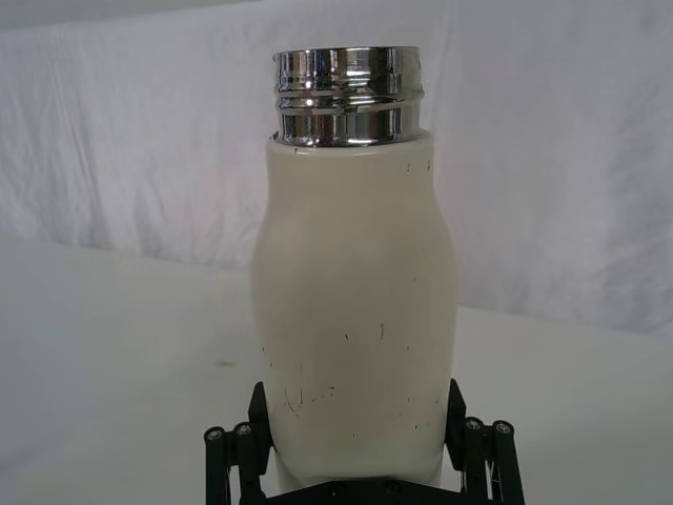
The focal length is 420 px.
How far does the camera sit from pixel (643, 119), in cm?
Pixel (643, 119) sits about 37.1 centimetres away.
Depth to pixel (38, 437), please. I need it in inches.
11.2 inches, roughly.
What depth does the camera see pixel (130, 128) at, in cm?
It's roughly 58.3 centimetres from the lens.
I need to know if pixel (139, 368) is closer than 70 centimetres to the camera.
Yes
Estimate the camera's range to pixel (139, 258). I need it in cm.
Pixel (139, 258) sits about 57.2 centimetres away.
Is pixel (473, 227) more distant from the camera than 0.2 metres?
Yes
